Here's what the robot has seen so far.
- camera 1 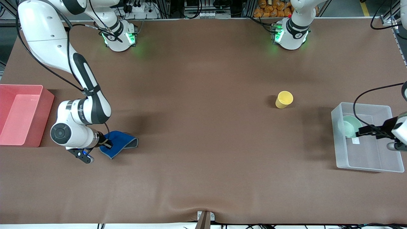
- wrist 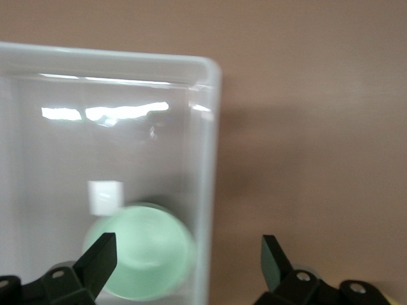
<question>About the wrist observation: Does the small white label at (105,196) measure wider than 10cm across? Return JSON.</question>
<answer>{"result": false}</answer>
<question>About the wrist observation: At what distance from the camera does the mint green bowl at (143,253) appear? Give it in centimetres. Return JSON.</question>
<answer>{"result_cm": 33.5}</answer>
